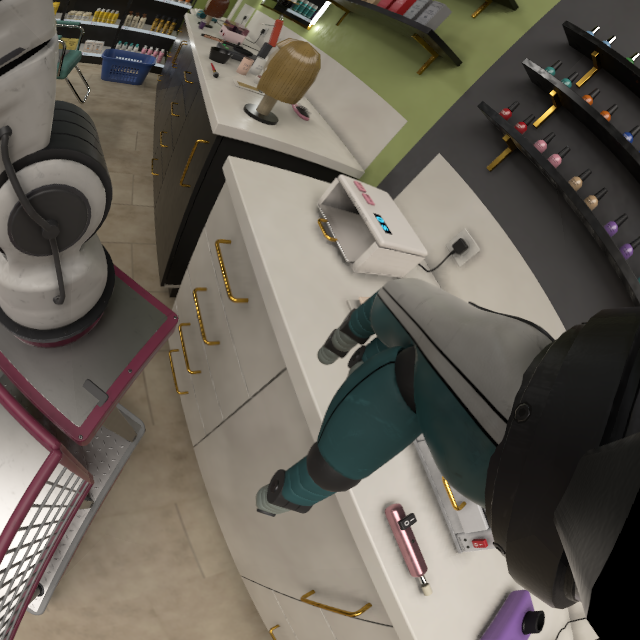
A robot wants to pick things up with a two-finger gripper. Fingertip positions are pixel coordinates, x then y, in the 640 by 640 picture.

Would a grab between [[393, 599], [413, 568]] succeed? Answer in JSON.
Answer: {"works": false, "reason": "finger_hits_object"}

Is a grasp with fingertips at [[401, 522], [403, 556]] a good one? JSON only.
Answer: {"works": false, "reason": "too_narrow"}

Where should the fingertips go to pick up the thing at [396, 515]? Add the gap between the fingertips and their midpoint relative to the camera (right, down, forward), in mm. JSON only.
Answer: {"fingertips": [[389, 555], [416, 534]], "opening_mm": 64, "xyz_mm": [122, 329, 371]}

